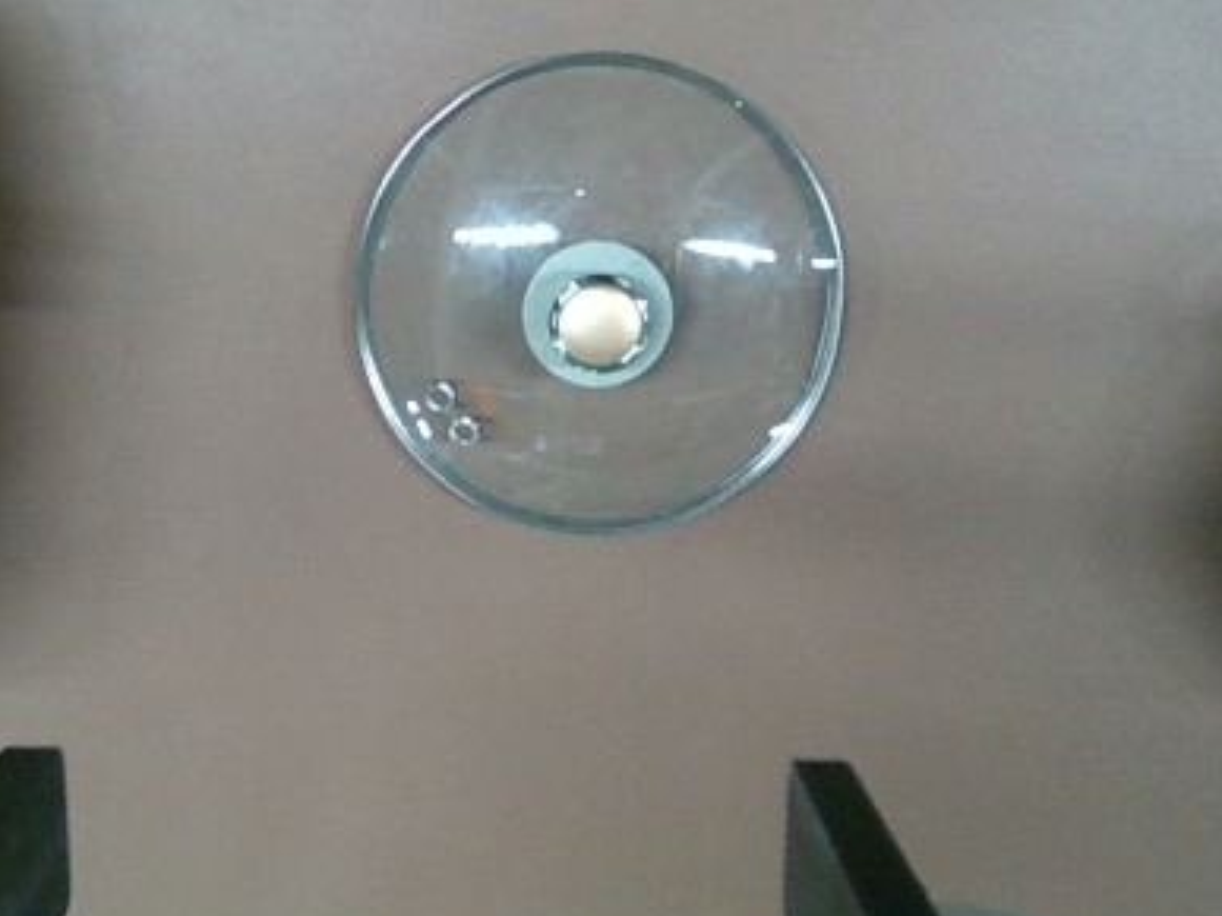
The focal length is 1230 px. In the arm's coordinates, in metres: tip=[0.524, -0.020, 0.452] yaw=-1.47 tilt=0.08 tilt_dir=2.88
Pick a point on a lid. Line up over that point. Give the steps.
Lid: at (604, 273)
Going straight down, the gripper lands at: (511, 338)
Gap right in the picture ≈ 0.045 m
Gap up in the picture ≈ 0.036 m
Picture right, in the arm's axes = (cos(yaw), sin(yaw)) = (cos(-1.47), sin(-1.47)) = (0.101, -0.995)
Picture up, in the arm's axes = (-sin(yaw), cos(yaw)) = (0.995, 0.101)
Move = gap right · picture right + gap up · picture up = 0.045 · (0.101, -0.995) + 0.036 · (0.995, 0.101) = (0.040, -0.041) m
Goal = tip + move = (0.524, -0.020) + (0.040, -0.041) = (0.564, -0.061) m
Distance to move = √(0.040² + (-0.041)²) = 0.057 m
Lined up before moving (within 0.02 m)? 0.057 ≥ 0.02, so no
